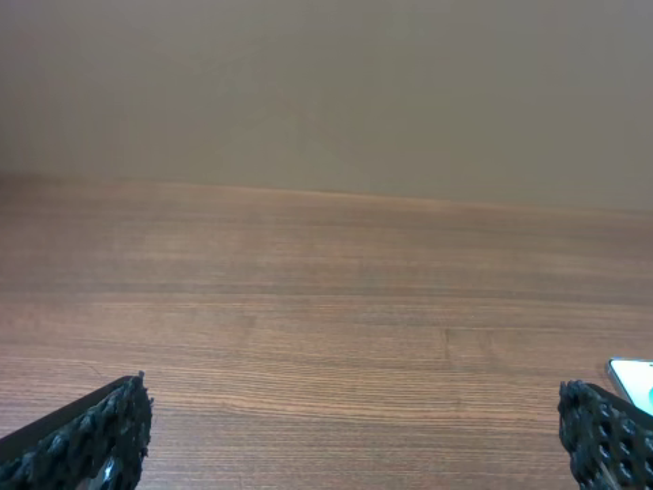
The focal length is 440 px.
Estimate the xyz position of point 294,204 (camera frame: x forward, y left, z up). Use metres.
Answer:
(0.593, 0.041, 0.053)

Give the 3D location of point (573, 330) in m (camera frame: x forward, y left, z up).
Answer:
(0.379, -0.223, -0.077)

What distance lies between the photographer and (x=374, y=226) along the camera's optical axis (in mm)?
544

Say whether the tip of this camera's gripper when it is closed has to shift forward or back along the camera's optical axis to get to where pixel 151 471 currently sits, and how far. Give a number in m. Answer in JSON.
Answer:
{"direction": "forward", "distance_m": 0.171}

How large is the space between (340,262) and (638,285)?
12.66 inches

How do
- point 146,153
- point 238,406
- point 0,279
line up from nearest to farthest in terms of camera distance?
point 238,406
point 0,279
point 146,153

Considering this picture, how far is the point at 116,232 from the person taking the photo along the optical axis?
51.9 cm

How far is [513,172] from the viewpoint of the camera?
0.596 metres

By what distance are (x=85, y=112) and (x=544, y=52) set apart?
595 millimetres

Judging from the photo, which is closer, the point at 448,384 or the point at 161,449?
the point at 161,449

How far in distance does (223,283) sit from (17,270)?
199 millimetres

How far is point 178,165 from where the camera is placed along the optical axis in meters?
0.633

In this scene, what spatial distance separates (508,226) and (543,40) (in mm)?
230

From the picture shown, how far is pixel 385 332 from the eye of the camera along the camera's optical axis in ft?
1.230

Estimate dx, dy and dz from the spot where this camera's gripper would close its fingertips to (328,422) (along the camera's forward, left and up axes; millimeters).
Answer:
(200, 6, -85)

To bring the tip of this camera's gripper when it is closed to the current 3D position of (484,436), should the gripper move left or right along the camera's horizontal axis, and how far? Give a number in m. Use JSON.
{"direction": "right", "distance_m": 0.098}

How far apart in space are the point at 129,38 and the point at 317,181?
0.288 meters

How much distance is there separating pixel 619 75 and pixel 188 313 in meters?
0.573

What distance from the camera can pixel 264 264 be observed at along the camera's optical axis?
464 mm

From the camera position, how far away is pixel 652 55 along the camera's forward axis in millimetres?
506

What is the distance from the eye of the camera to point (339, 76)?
555 mm

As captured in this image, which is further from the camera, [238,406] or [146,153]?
[146,153]

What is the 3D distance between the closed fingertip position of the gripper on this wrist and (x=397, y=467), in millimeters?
203

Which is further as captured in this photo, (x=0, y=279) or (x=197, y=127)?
(x=197, y=127)

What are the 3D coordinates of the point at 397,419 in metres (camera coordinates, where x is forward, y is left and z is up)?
(0.297, -0.049, -0.119)

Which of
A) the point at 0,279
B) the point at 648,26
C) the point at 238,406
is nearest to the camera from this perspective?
the point at 238,406

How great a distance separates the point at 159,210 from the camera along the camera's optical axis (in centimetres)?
56.7
